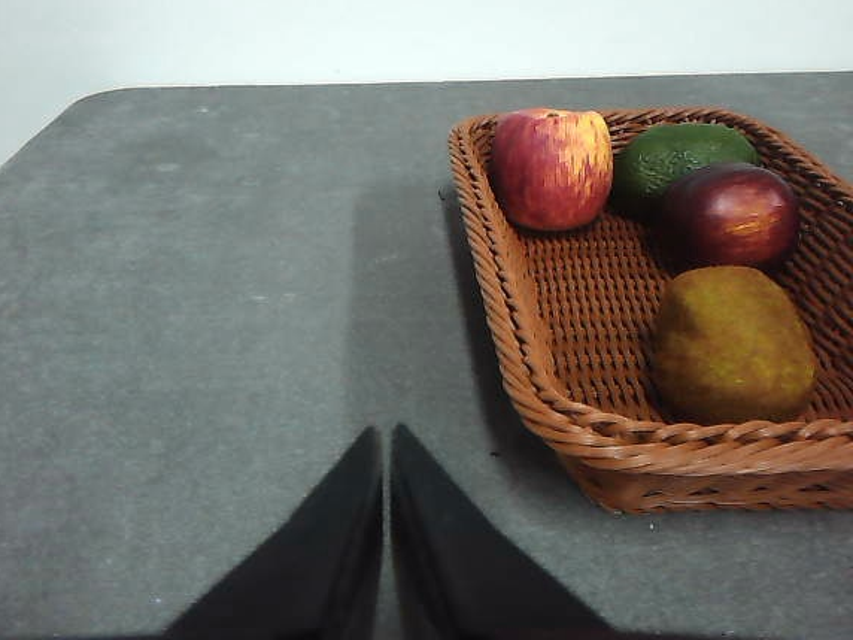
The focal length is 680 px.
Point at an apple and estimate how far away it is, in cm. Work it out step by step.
Location: (551, 167)
Edge pixels: (489, 170), (612, 170)
Apparent size = 612 − 489 = 123 px
Real size ≈ 6.8 cm
Depth = focal length × real size ÷ apparent size = 680 × 6.8 ÷ 123 = 37.6 cm
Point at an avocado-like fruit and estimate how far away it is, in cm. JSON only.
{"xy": [679, 158], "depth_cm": 38.4}
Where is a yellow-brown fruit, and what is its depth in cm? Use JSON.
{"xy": [731, 342], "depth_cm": 25.0}
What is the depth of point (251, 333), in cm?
34.9
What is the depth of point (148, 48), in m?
0.68
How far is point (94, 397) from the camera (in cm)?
31.1
